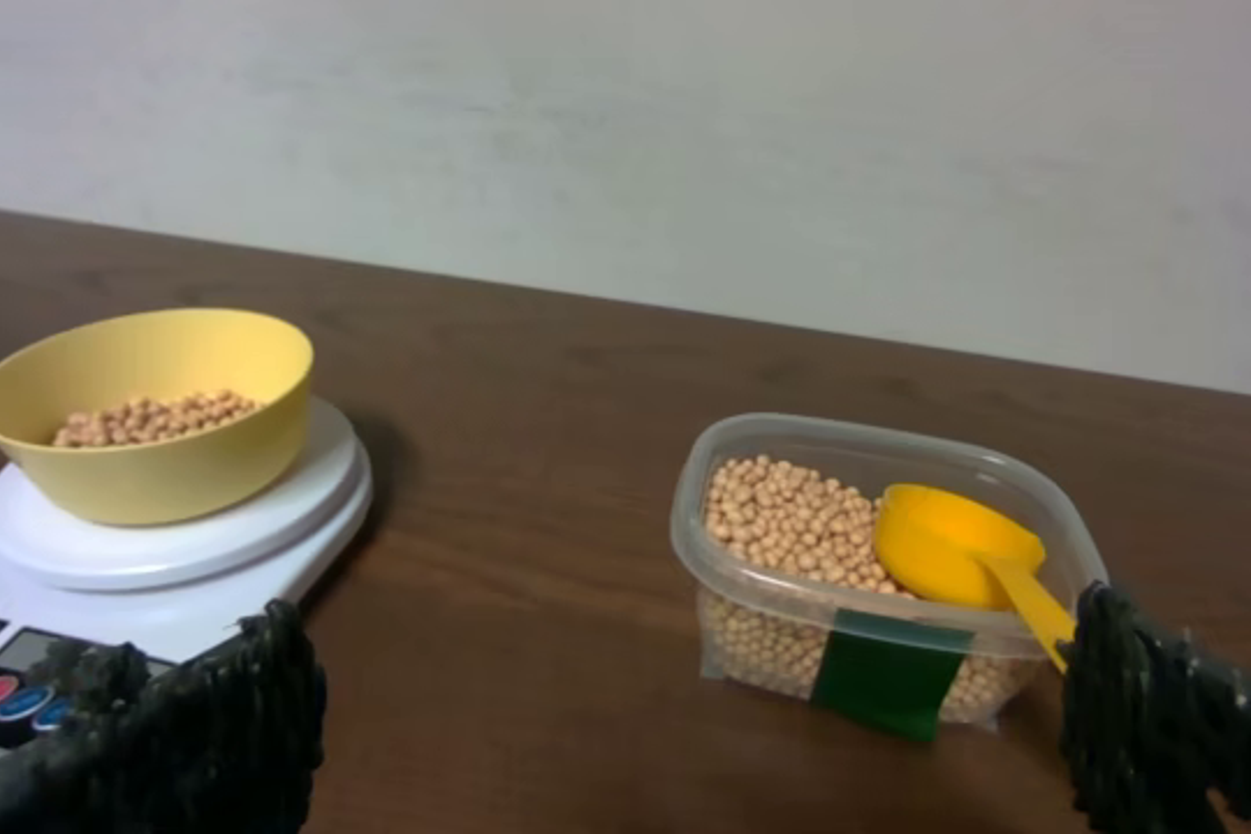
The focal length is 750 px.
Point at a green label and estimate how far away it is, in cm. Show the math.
Position in the image: (883, 682)
Opposite edges: (825, 649), (949, 689)
Size in pixels = √((949 − 825)² + (689 − 649)²) = 130 px
Physical size ≈ 4.6 cm
Depth = focal length × physical size / size in pixels = 750 × 4.6 / 130 = 26.5 cm
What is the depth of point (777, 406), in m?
0.502
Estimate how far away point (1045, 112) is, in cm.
52.4
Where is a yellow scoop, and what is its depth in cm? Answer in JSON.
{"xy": [955, 552], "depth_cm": 27.0}
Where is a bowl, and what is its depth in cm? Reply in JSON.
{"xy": [163, 355], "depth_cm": 34.4}
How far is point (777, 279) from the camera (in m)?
0.607
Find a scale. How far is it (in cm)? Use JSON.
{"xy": [54, 578], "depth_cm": 28.2}
